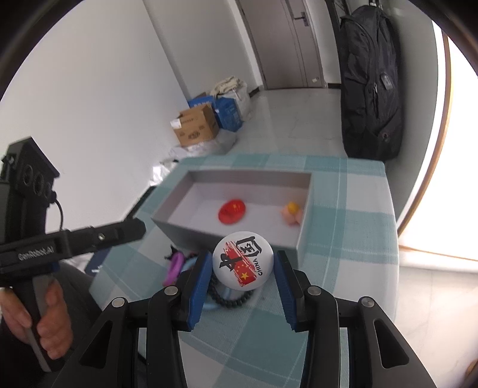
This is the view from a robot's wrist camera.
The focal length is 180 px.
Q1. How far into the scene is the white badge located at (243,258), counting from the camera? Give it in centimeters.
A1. approximately 11.8 cm

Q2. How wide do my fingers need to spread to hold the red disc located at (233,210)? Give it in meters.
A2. approximately 0.042 m

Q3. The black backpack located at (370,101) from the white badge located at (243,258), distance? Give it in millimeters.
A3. approximately 419 mm

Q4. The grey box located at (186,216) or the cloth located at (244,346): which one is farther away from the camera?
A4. the grey box

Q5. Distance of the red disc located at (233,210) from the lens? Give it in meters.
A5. approximately 0.259 m

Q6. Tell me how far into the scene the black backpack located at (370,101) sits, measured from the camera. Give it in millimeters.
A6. approximately 282 mm

